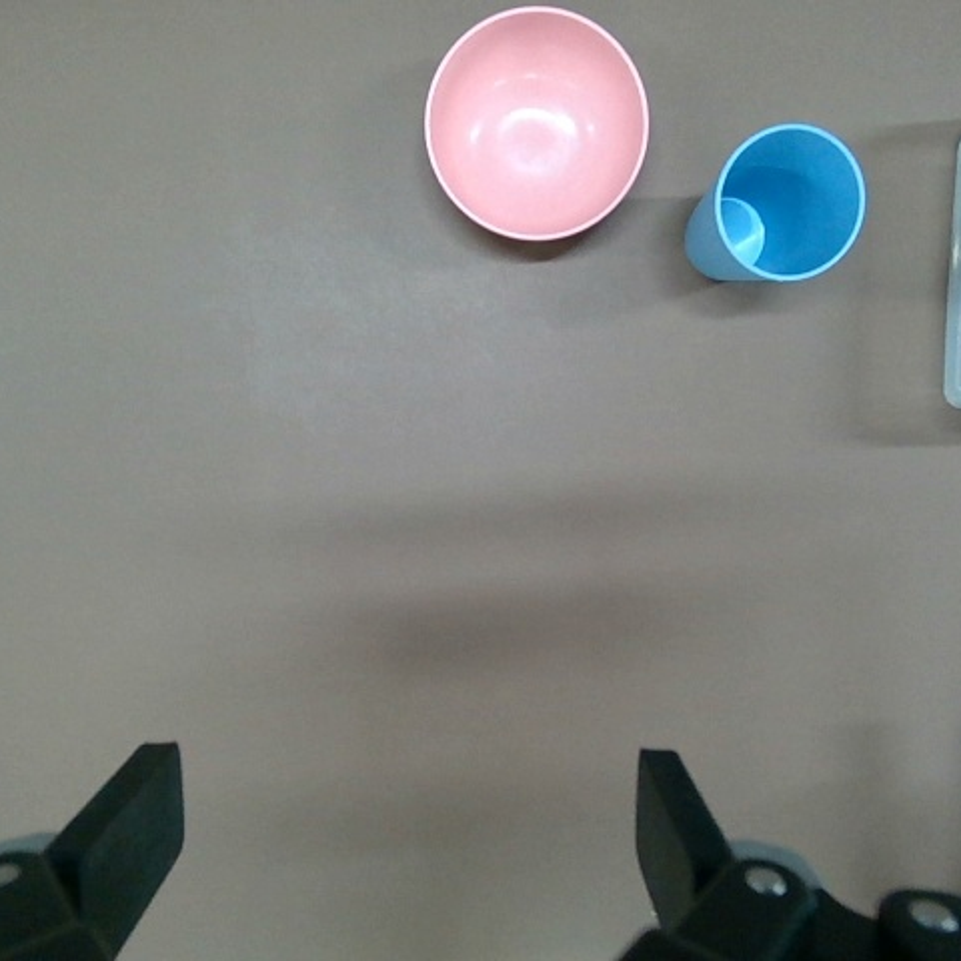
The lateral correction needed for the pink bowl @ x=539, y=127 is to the right.
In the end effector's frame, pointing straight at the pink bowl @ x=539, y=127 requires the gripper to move up.
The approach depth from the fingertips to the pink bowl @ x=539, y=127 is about 14.5 inches.
